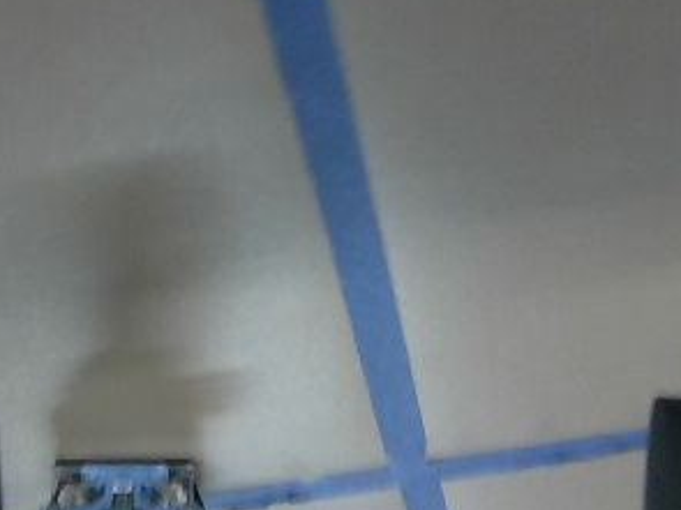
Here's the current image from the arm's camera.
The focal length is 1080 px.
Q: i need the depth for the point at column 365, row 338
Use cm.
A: Roughly 22.4 cm.
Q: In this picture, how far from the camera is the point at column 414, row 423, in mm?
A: Roughly 246 mm.
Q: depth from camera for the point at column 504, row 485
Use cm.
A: Roughly 26.7 cm.
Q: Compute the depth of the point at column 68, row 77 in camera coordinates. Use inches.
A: Roughly 6.7 in.
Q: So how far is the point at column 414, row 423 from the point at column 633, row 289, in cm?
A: Roughly 5.8 cm.
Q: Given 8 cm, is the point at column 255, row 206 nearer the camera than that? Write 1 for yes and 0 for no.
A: 0
